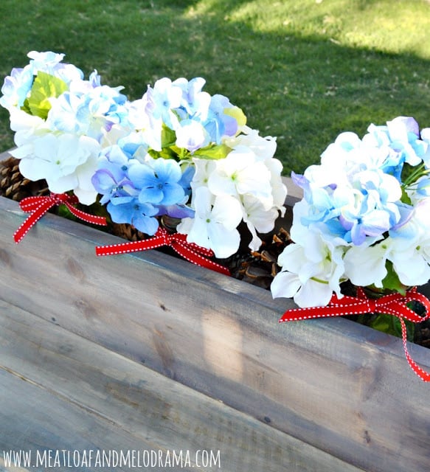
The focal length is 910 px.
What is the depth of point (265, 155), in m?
0.893
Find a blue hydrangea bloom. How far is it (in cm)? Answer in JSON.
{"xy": [158, 182], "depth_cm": 84.3}
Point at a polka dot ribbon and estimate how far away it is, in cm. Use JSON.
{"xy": [170, 241], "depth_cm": 90.9}
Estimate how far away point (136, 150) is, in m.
0.871
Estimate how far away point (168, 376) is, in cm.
97.5
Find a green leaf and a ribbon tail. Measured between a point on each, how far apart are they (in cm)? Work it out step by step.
Green leaf: at (44, 94), depth ≈ 96.8 cm
Ribbon tail: at (130, 246), depth ≈ 90.6 cm
Offset in the image plane ≈ 18.9 cm
Depth offset = 96.8 - 90.6 = 6.2 cm
Straight-line distance = √(offset in the image plane² + depth offset²) = √(18.9² + 6.2²) = 19.9 cm
